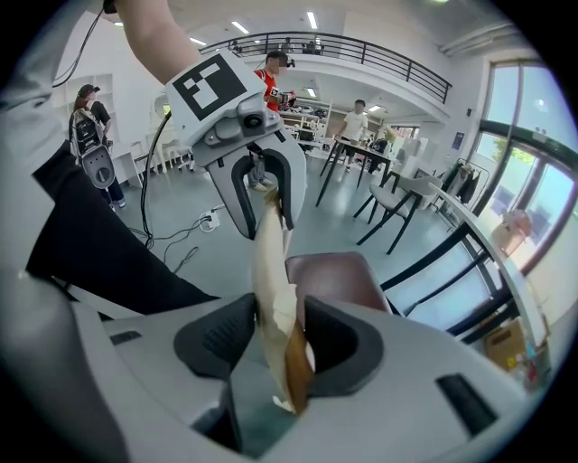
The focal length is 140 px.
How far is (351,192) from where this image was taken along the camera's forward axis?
6.586ft

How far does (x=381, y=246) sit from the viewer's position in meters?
1.18

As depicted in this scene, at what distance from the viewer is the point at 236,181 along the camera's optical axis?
0.13 meters

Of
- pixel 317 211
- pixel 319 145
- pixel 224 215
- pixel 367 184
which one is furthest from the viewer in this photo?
pixel 319 145

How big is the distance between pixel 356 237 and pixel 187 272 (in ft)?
4.81

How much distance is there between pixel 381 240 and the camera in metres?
1.25

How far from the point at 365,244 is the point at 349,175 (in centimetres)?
207.7

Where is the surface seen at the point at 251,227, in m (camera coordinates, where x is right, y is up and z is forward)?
(-0.033, 0.004, 0.142)

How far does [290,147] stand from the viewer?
13.1 cm

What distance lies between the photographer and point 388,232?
134.8 cm

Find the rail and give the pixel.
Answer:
(272,290)

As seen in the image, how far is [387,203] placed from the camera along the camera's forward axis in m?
0.92

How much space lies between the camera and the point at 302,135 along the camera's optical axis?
3.82m

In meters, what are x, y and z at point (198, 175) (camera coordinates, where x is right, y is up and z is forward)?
(-1.331, 0.867, 1.865)

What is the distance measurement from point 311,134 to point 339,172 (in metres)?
2.16

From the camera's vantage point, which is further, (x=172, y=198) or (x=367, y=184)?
(x=367, y=184)

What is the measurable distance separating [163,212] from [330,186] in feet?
7.45

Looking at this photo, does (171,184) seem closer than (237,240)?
No
